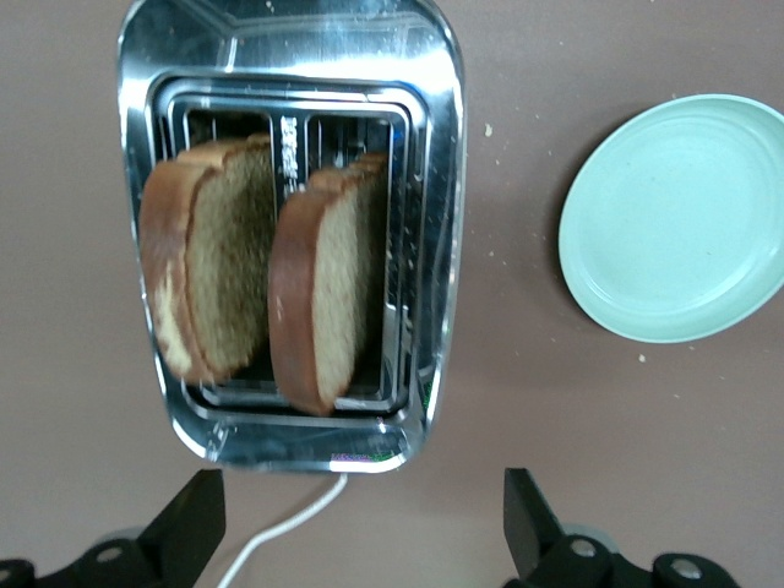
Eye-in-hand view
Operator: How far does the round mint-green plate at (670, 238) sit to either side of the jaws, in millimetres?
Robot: right: 239
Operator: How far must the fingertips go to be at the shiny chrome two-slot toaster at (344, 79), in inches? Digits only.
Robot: 6
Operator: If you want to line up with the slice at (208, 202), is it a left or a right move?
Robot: left
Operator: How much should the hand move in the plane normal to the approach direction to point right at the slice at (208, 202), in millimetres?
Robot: left: 64, up: 98
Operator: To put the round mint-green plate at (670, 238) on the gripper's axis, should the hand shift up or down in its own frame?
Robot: up
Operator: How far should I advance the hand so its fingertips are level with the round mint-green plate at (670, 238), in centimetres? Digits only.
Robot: 24
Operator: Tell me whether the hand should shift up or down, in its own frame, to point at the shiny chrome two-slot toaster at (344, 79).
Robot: up
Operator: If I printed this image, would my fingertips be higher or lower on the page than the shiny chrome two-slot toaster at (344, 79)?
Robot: Lower.
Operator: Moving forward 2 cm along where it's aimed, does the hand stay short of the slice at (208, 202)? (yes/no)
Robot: Yes.
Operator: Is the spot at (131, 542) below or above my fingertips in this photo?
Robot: Below.
